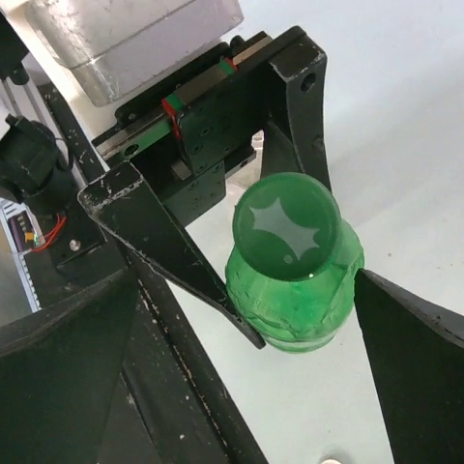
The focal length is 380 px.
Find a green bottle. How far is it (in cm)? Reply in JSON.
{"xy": [295, 261], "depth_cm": 10.4}
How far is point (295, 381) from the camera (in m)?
0.41
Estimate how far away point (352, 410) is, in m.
0.39
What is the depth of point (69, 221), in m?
0.52
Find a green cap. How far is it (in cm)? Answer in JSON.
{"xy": [286, 226], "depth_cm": 10.4}
